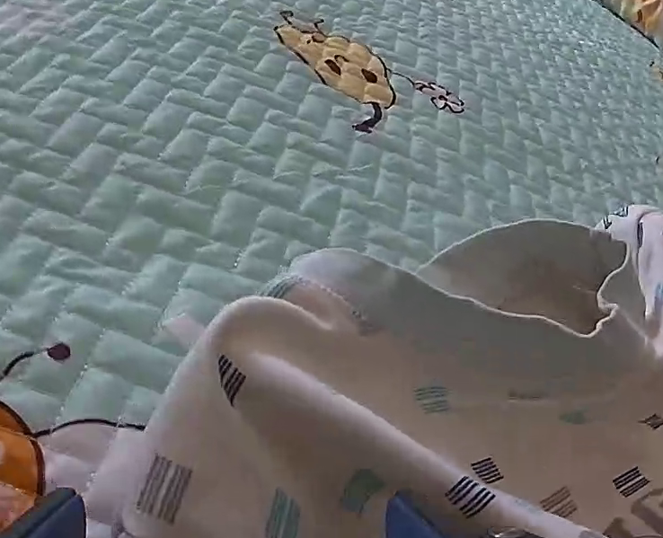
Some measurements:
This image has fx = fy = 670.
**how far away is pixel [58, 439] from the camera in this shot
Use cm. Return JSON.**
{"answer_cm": 16.4}

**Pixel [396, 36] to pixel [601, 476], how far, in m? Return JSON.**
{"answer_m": 0.359}

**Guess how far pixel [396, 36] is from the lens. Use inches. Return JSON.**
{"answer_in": 18.3}

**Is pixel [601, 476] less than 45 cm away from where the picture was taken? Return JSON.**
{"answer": true}

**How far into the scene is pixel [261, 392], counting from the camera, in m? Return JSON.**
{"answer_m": 0.155}

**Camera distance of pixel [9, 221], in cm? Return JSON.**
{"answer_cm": 21.4}

